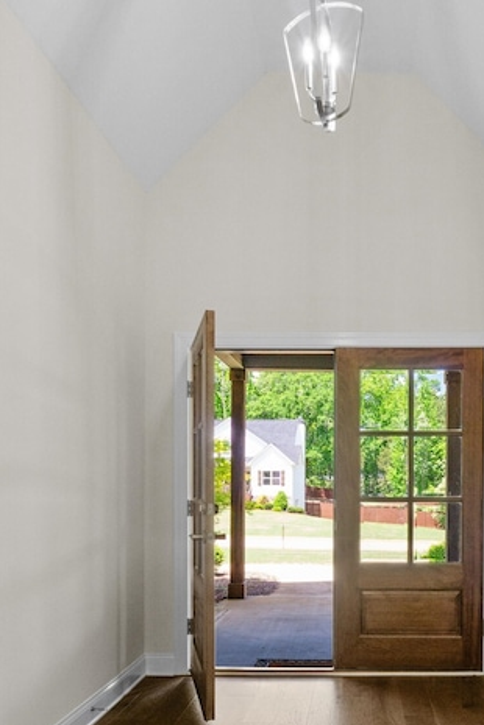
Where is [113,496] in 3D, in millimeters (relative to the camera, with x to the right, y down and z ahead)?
(-649, 693, 4180)

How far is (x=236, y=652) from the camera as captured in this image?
18.4 ft

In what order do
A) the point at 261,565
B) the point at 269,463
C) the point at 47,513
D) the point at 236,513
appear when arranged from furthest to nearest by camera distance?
the point at 269,463 > the point at 261,565 > the point at 236,513 > the point at 47,513

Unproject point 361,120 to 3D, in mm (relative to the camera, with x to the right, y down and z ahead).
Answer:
(705, -1371, 4919)

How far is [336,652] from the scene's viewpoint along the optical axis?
453cm

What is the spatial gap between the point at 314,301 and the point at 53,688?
2538 millimetres

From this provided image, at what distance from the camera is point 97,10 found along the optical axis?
3613mm

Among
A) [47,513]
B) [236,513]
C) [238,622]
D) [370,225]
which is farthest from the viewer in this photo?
[236,513]

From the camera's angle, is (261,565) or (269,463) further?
(269,463)

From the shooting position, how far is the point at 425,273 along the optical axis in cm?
472

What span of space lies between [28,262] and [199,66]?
1.67 metres

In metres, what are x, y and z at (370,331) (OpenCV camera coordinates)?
(0.75, -0.17, 4.71)

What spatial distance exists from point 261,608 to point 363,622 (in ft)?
10.1

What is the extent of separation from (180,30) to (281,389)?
9.71 m

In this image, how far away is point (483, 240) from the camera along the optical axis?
15.4 ft

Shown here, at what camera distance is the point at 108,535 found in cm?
409

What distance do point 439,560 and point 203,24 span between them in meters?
3.03

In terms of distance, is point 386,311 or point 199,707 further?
point 386,311

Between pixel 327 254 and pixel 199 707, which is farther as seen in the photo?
pixel 327 254

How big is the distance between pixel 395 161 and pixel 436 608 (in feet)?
8.51

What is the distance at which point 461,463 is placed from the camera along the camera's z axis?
4.56m

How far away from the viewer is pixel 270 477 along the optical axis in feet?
39.6

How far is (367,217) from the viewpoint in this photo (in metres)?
4.81
